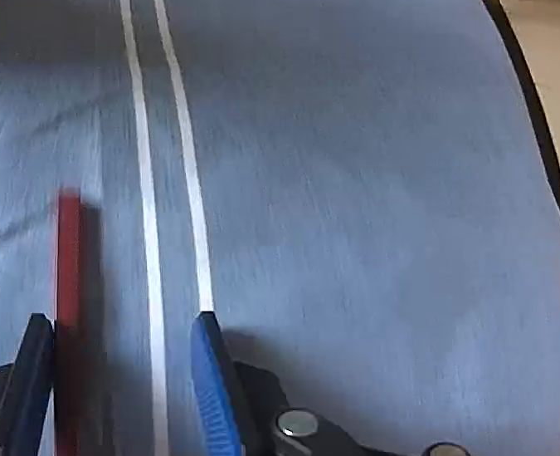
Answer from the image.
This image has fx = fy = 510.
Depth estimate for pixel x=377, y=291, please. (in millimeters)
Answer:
Its depth is about 152mm.
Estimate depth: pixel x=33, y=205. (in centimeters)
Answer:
Its depth is about 13.3cm.
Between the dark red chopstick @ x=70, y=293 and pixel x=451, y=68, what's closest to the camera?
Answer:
The nearer one is the dark red chopstick @ x=70, y=293.
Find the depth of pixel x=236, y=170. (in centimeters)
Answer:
Somewhere near 15.6cm.
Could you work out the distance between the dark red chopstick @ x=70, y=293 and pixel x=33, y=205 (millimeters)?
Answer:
About 29mm apart.
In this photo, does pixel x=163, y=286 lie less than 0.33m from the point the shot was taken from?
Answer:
yep
